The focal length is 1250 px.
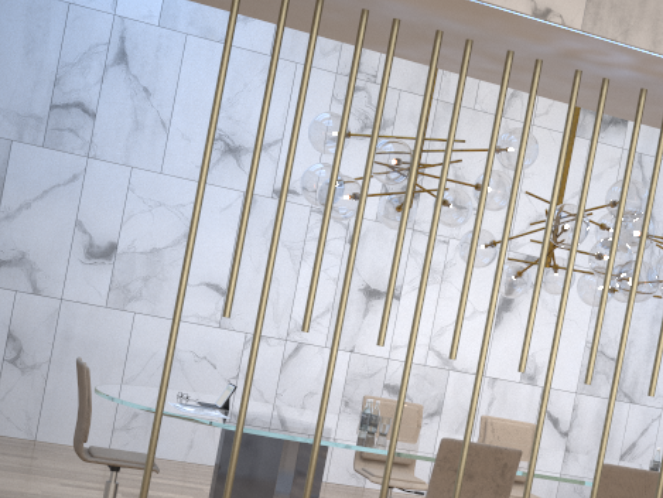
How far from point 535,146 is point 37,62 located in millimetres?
4928

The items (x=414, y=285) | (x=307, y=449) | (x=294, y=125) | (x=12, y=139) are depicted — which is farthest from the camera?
(x=414, y=285)

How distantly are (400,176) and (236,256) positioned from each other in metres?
3.95

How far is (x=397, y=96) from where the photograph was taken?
11.9m

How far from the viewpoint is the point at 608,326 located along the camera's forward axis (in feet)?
40.8

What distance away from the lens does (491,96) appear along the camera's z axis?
1216 cm

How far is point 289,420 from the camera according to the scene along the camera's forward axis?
26.2 ft

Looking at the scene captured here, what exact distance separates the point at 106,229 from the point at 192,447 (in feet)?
6.82

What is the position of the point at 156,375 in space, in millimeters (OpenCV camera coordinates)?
(-1554, 1137, 11393)

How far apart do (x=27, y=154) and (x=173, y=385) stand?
7.65 feet

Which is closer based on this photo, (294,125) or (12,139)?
(294,125)

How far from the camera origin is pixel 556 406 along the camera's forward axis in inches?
484

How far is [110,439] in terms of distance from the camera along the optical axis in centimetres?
1131

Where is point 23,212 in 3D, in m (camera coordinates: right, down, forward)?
(-2.61, -0.29, 11.16)

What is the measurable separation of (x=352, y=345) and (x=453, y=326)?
1.01m

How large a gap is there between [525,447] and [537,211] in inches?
139

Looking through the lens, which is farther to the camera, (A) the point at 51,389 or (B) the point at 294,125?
(A) the point at 51,389

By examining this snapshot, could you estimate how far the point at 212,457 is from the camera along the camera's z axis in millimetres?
11505

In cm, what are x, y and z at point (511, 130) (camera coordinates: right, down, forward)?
(117, -77, 821)

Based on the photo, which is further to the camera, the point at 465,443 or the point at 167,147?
the point at 167,147

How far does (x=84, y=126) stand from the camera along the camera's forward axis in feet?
37.0

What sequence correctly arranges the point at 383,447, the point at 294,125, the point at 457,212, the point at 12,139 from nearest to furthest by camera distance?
the point at 294,125
the point at 383,447
the point at 457,212
the point at 12,139

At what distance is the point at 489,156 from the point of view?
3948mm
